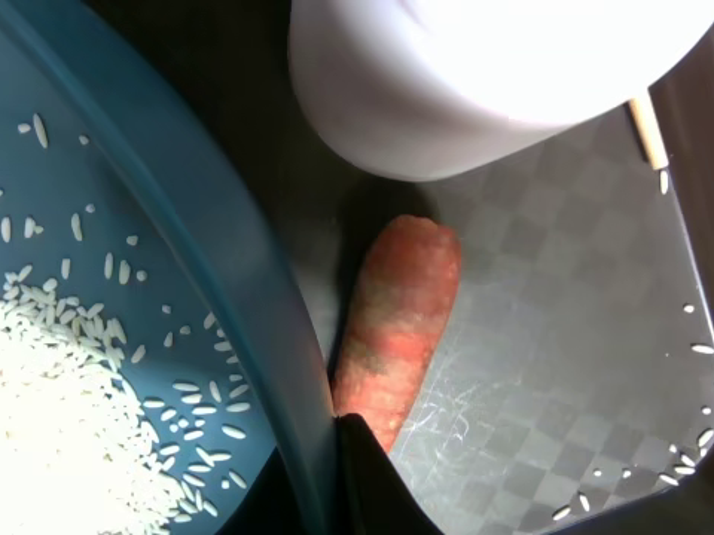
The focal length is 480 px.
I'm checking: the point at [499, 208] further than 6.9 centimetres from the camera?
yes
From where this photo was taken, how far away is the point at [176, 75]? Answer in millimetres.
The point at [176, 75] sits about 135 millimetres away.
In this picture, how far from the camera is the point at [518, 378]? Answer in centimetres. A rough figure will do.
It's 16 centimetres away.
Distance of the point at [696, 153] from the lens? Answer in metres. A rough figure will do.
The point at [696, 153] sits about 0.15 metres away.
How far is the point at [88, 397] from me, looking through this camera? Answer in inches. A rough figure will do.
4 inches, roughly.
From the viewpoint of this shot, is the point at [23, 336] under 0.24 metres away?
yes
